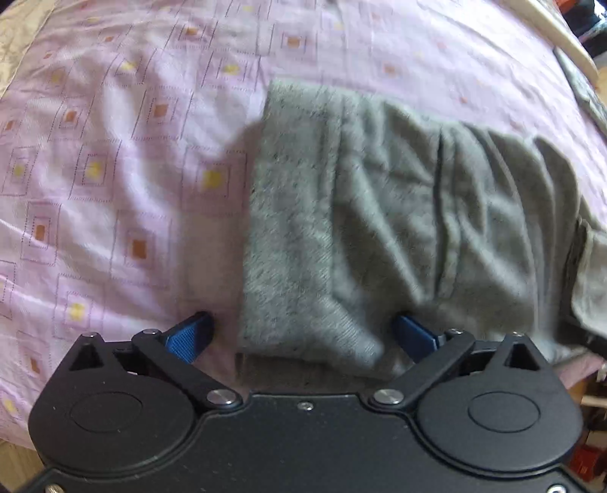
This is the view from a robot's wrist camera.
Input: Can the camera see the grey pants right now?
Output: Yes.
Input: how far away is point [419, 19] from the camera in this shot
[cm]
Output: 22.8
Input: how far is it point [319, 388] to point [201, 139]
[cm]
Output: 15.7
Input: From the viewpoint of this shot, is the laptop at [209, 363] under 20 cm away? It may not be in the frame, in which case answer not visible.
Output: not visible
